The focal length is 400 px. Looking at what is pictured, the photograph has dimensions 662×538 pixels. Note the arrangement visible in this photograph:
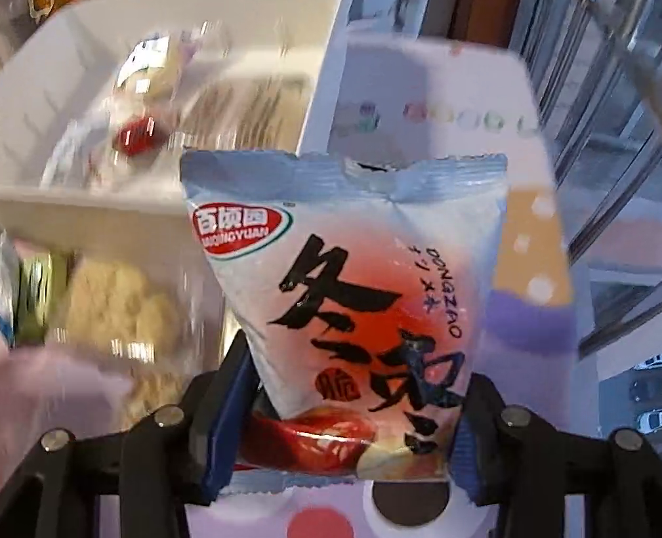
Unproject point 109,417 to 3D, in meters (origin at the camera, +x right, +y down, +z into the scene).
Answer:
(-0.133, 0.092, 0.204)

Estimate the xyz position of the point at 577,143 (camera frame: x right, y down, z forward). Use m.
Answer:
(0.296, -0.145, 0.401)

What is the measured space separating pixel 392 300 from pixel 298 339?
0.069 ft

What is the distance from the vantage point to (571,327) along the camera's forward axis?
21.2cm

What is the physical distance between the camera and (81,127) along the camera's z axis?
0.958ft

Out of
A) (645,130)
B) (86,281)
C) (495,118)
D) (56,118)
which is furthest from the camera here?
(645,130)

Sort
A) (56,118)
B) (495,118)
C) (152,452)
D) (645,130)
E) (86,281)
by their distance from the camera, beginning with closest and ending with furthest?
(152,452)
(86,281)
(495,118)
(56,118)
(645,130)

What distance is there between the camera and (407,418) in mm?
87

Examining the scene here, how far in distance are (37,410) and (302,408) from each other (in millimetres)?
232

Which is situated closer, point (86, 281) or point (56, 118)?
point (86, 281)

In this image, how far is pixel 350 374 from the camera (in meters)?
0.085

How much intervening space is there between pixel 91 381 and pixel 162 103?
9.31 inches

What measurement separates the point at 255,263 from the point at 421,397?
0.046 m

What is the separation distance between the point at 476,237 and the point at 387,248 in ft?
0.060

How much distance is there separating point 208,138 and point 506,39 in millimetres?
679

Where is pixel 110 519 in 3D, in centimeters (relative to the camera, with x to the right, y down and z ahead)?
(-12.8, 15.0, 17.6)

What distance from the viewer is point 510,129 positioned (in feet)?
0.931

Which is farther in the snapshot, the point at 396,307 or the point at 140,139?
the point at 140,139

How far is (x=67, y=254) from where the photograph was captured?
9.71 inches

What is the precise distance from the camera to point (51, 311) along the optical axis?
0.221 meters

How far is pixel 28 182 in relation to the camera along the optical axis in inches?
11.49

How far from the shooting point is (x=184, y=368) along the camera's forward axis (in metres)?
0.189

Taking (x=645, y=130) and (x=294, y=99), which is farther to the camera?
(x=645, y=130)
